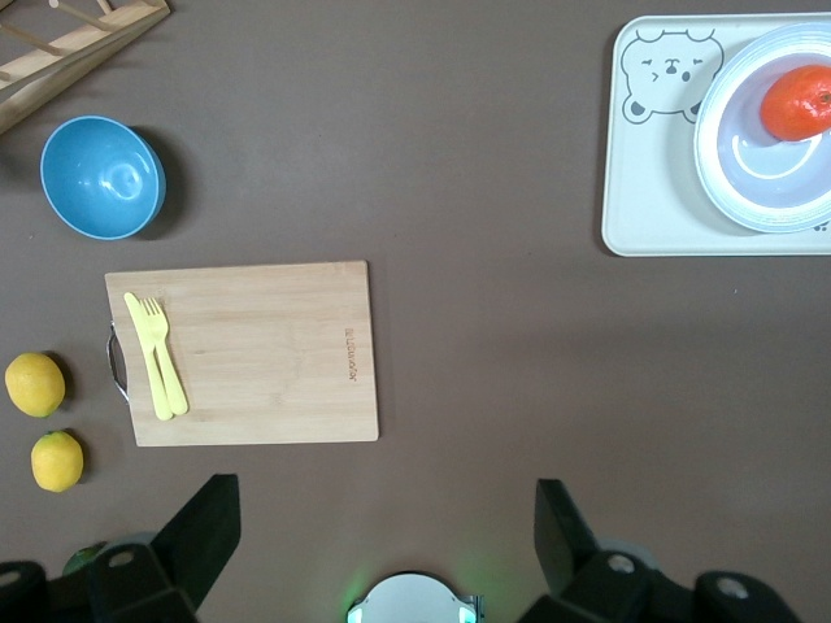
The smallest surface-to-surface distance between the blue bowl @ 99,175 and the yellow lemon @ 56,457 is 28.0 cm.
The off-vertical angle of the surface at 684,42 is 89 degrees.
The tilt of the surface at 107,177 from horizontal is 19 degrees.
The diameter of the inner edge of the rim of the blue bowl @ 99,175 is 12.4 cm.
